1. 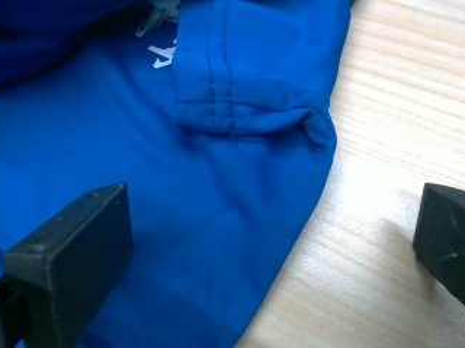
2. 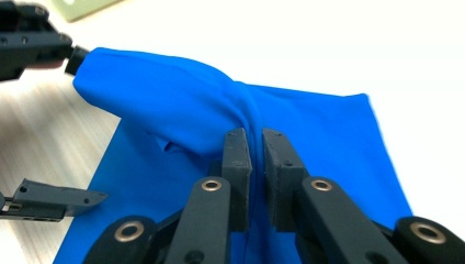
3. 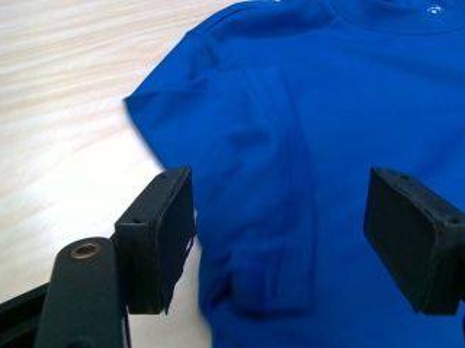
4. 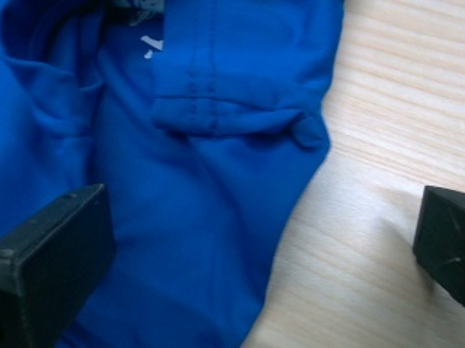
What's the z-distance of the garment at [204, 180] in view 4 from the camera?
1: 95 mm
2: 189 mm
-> 1
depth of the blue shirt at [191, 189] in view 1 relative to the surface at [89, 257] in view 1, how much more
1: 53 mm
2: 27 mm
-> 2
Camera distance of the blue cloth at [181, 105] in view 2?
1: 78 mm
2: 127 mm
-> 2
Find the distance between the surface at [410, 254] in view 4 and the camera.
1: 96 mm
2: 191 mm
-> 1
